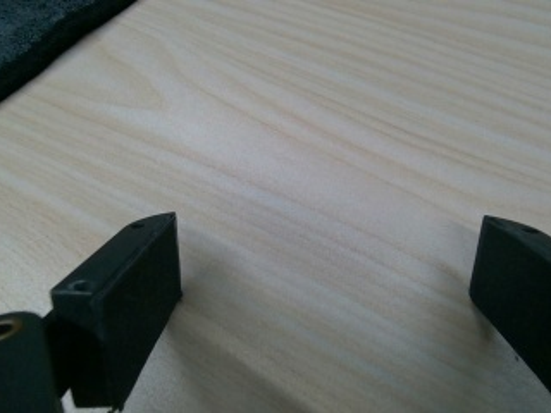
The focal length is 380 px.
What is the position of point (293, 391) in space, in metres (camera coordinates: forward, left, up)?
(0.091, -0.004, -0.045)

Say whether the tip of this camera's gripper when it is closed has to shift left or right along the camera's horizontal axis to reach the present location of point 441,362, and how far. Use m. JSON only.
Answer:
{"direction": "right", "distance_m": 0.029}

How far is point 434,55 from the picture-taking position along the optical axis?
0.147 metres

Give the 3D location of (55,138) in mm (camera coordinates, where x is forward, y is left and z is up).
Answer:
(131, 76, 23)

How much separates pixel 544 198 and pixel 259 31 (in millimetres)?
123

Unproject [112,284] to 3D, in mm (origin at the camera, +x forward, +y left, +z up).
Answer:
(62, 26, -13)

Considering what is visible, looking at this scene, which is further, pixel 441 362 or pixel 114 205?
pixel 114 205

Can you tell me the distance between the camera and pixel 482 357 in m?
0.093

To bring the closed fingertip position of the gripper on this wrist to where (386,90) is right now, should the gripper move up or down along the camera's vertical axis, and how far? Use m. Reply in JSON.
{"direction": "up", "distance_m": 0.050}

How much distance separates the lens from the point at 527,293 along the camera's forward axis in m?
0.068

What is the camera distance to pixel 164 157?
126mm

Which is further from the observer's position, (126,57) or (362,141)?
(126,57)

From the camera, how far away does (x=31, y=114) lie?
13.7 cm

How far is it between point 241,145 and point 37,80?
0.086 metres

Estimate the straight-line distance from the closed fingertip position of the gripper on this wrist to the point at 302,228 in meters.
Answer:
0.005

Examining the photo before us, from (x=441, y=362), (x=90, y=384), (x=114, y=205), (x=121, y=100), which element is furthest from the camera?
(x=121, y=100)

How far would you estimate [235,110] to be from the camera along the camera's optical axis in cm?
13.5

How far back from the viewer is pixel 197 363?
9.5 centimetres

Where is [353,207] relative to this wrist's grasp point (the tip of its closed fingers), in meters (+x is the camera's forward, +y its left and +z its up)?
(0.003, -0.011, 0.006)

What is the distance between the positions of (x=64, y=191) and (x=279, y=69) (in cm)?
8.7

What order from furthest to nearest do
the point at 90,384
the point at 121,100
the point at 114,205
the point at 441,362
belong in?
the point at 121,100
the point at 114,205
the point at 441,362
the point at 90,384

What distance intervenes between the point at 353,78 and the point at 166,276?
103mm

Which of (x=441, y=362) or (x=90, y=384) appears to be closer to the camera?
(x=90, y=384)

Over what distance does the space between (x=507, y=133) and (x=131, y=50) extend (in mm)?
146

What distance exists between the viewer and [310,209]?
115 mm

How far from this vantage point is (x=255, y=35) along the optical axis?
0.508 feet

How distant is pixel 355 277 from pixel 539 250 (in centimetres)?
4.7
